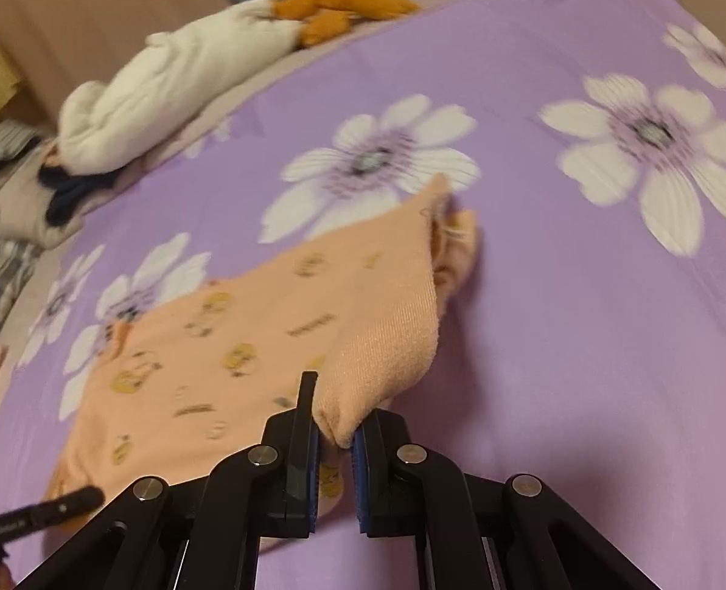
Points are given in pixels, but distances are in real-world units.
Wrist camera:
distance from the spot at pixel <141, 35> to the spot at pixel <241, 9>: 33 inches
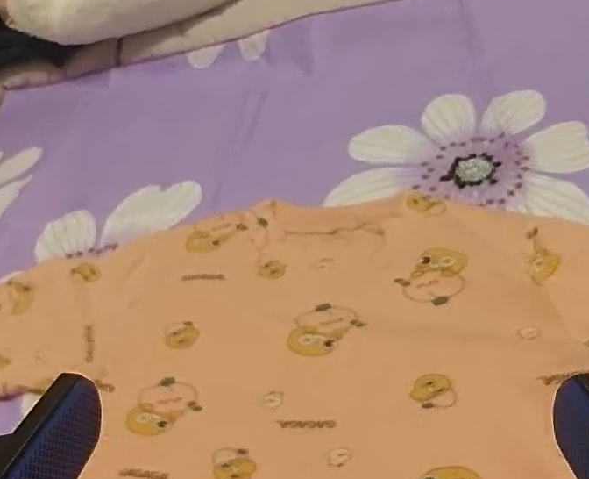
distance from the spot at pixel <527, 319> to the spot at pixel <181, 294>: 9 inches
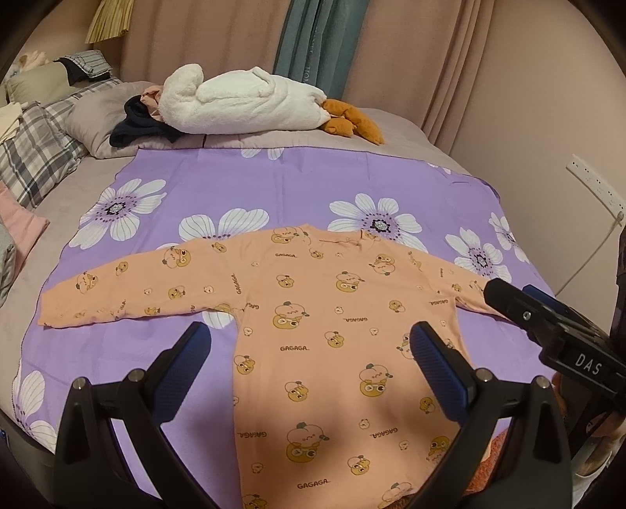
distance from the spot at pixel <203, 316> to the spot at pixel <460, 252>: 22 inches
